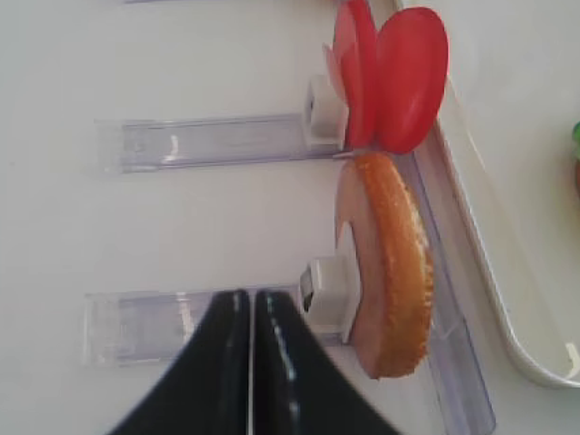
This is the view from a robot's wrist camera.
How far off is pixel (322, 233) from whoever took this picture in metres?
0.365
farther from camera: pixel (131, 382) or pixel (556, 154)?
pixel (556, 154)
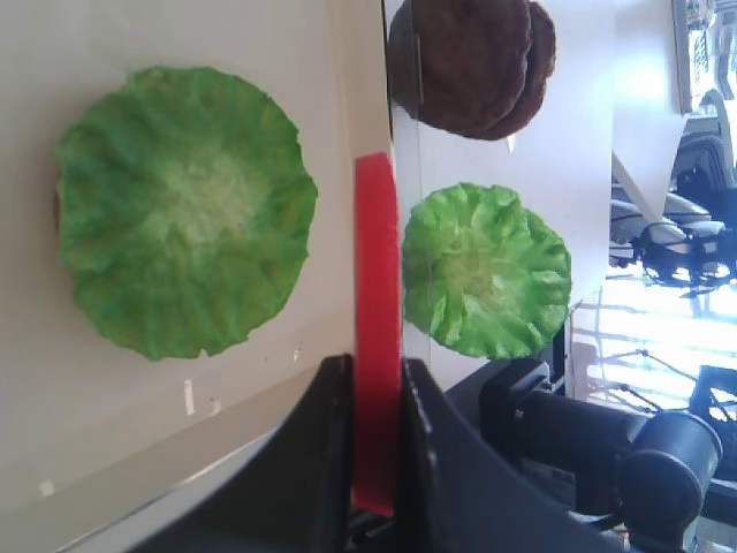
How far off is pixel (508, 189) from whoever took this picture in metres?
0.344
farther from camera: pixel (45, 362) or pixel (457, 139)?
pixel (457, 139)
